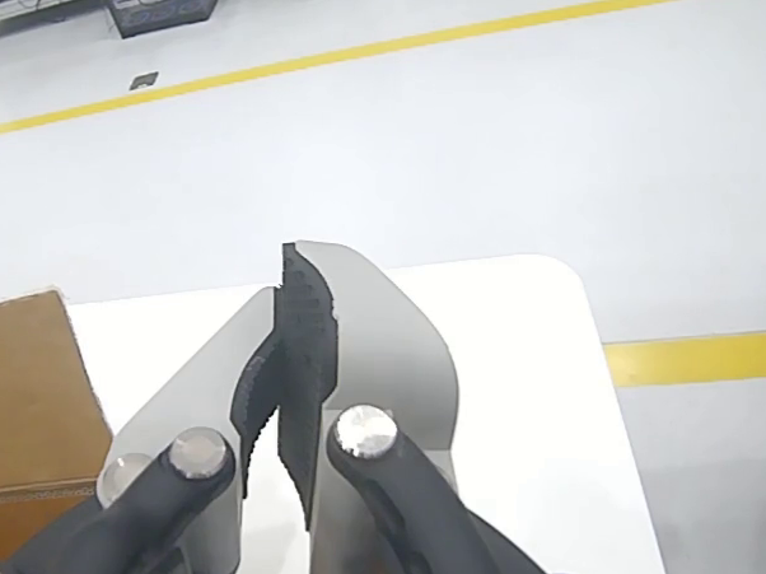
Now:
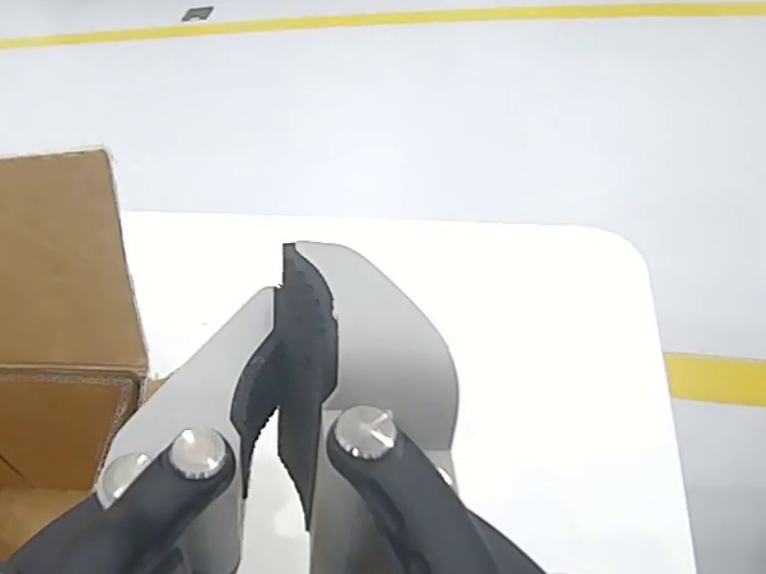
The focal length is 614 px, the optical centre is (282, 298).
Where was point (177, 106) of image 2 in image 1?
[137, 175]
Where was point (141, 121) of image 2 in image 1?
[104, 195]
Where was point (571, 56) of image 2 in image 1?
[506, 68]
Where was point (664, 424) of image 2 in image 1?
[619, 434]
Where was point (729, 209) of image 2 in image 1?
[677, 192]
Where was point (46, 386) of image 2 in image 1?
[36, 504]
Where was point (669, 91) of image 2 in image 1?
[603, 87]
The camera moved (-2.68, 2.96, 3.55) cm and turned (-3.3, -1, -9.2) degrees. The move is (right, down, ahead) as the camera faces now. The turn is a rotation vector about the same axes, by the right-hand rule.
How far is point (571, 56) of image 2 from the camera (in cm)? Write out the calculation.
Same point in image 1: (506, 68)
Lens distortion: too large to triangulate
Depth ≈ 187.0 cm
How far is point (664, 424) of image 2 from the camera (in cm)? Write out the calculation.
Same point in image 1: (619, 434)
Lens distortion: too large to triangulate
Depth ≈ 43.9 cm
